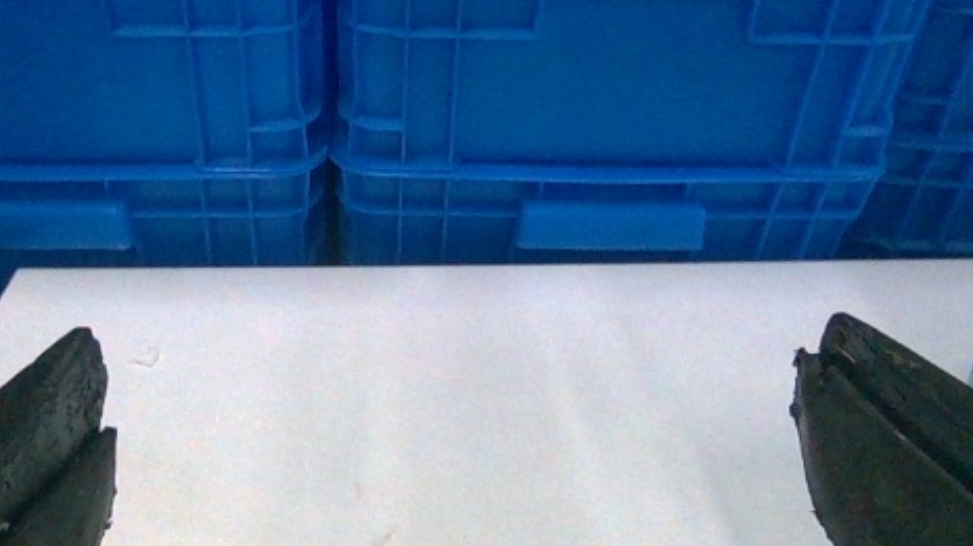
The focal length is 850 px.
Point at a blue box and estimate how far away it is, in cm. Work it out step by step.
Position in the image: (467, 214)
Edges: (341, 213), (849, 221)
Apparent size = √((849 − 341)² + (221 − 213)²) = 508 px
Physical size ≈ 29.6 cm
Depth = focal length × physical size / apparent size = 850 × 29.6 / 508 = 49.5 cm
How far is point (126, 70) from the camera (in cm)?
42.8
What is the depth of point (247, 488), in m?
0.35
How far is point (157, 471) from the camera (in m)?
0.36
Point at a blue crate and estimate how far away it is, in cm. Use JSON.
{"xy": [593, 9], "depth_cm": 42.0}
